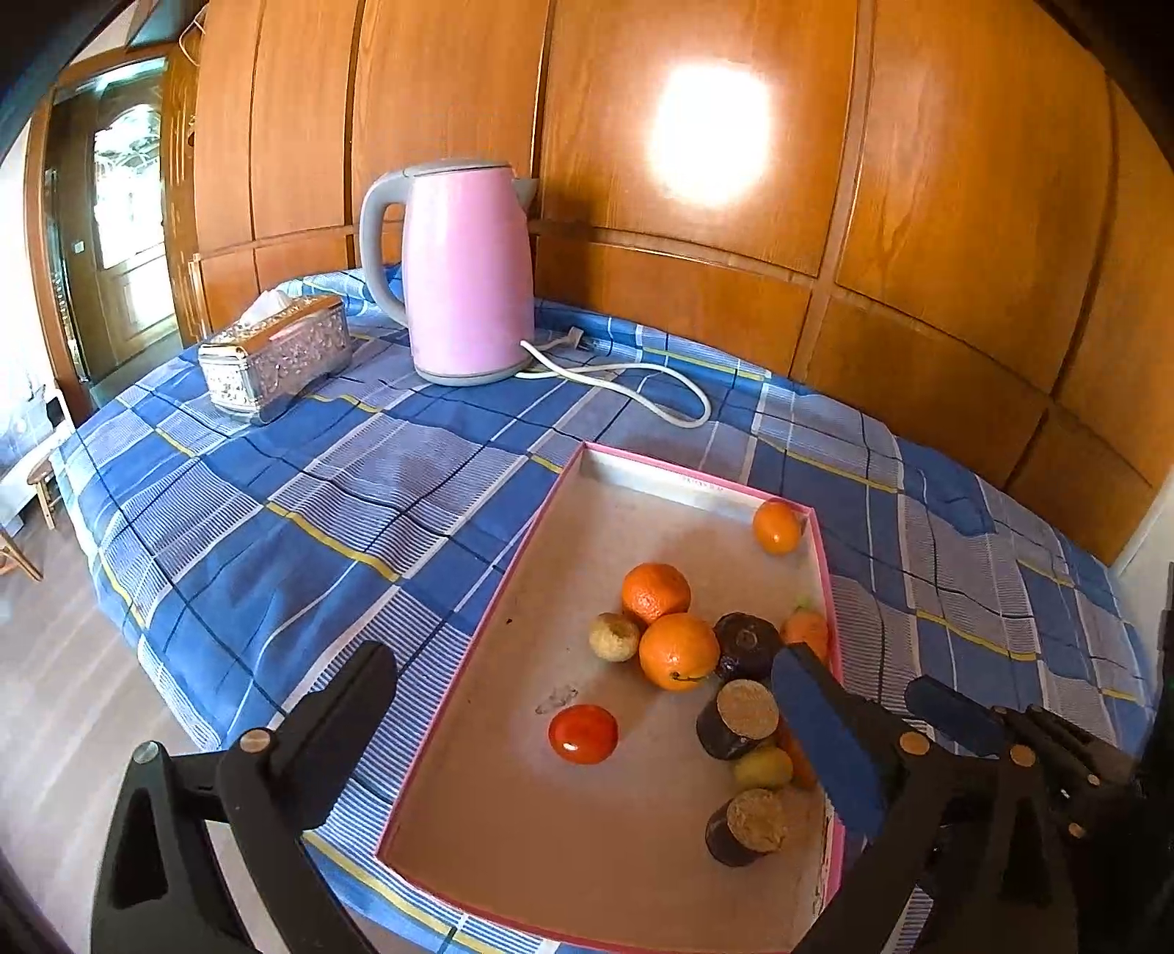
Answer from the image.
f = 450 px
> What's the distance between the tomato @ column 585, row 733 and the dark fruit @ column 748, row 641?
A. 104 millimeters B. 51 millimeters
A. 104 millimeters
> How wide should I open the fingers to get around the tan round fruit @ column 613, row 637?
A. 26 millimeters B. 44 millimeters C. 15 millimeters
A. 26 millimeters
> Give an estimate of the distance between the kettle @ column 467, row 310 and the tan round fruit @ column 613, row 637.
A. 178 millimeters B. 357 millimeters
B. 357 millimeters
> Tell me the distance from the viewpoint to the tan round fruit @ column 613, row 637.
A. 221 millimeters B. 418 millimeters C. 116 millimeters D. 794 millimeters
A. 221 millimeters
